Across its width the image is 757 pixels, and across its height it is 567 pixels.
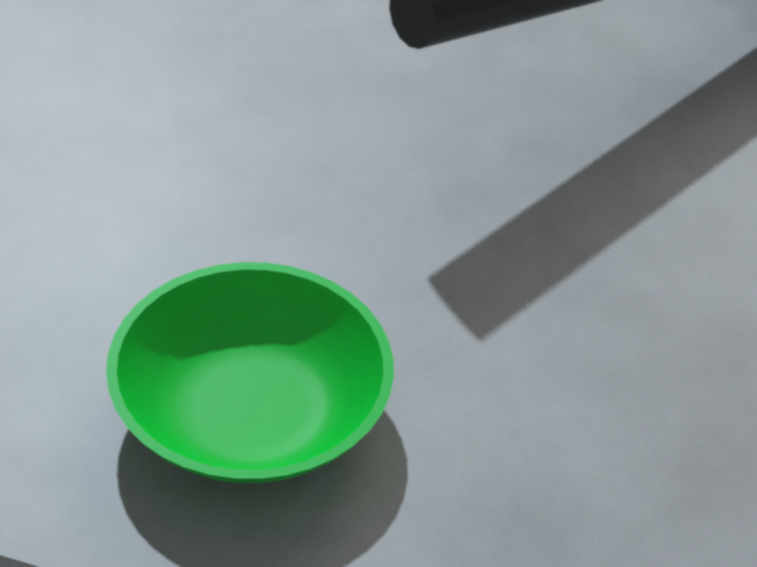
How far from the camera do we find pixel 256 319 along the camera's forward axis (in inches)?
24.73

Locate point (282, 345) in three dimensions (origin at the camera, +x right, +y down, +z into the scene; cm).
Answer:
(-2.8, 1.8, 62.6)

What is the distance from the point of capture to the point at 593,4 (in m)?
0.749

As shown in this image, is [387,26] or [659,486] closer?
[659,486]

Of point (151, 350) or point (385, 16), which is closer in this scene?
point (151, 350)

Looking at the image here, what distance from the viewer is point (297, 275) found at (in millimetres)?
624

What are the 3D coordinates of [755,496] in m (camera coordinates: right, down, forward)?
(0.107, 0.060, 0.601)

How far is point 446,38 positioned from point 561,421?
0.121 meters

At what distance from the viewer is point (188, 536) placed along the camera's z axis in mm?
583

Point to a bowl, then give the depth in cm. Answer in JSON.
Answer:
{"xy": [250, 371], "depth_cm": 62.0}

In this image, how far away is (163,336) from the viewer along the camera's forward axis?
618mm

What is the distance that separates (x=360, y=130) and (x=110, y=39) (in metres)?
0.095

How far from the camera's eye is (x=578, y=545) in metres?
0.587

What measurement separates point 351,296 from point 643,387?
0.297ft

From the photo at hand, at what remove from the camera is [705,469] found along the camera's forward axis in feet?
1.991

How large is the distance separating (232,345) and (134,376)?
0.114 feet

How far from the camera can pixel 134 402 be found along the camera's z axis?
0.597 metres

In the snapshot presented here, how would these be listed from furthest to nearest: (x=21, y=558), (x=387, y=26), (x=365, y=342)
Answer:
(x=387, y=26), (x=365, y=342), (x=21, y=558)
